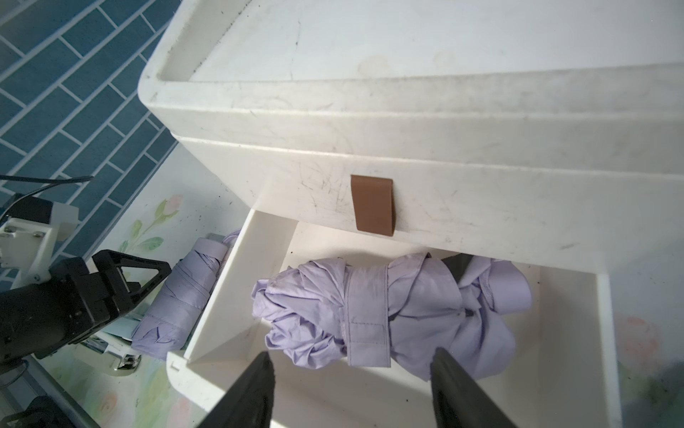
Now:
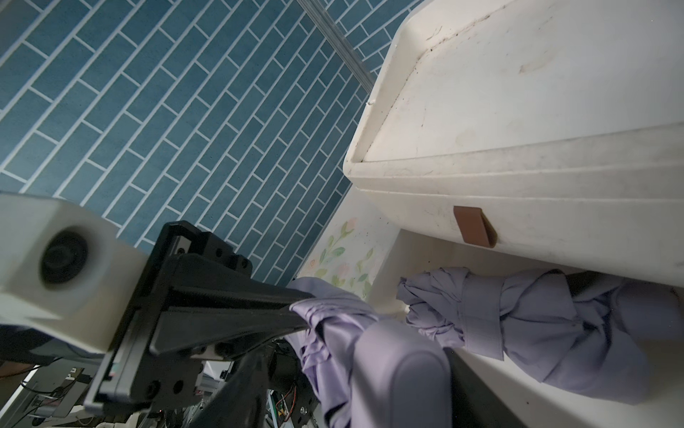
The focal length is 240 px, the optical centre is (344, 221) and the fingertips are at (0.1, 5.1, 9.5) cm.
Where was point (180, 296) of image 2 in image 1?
out of view
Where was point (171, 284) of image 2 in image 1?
out of view
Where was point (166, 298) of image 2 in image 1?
out of view
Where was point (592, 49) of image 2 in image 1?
out of view
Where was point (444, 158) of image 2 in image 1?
[353, 85]
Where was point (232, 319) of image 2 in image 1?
out of view
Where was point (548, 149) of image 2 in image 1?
[530, 83]
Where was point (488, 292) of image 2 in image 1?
[372, 288]
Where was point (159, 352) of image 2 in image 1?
out of view
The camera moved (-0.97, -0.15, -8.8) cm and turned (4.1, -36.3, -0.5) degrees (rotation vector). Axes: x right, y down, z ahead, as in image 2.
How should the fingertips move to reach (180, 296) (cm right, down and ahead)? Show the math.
Match in image 1: out of view, so can't triangulate
Estimated depth ≈ 12.4 cm
Right of the camera ≈ -8.5 cm
Down from the camera ≈ 3.6 cm
Offset = (right, down, depth) - fingertips = (-8.5, 3.6, 12.4) - (0.1, 5.1, 9.5) = (-8.6, -1.5, 2.9) cm
Would the fingertips close on that exact spot? no
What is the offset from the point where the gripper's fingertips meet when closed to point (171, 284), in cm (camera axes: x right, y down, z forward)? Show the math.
Match in image 1: out of view, so can't triangulate
Estimated depth ≈ 12.3 cm
Right of the camera ≈ -8.9 cm
Down from the camera ≈ 3.0 cm
Offset = (right, down, depth) - fingertips = (-8.9, 3.0, 12.3) - (0.1, 5.1, 9.5) = (-9.0, -2.1, 2.8) cm
Would the fingertips close on that exact spot? no
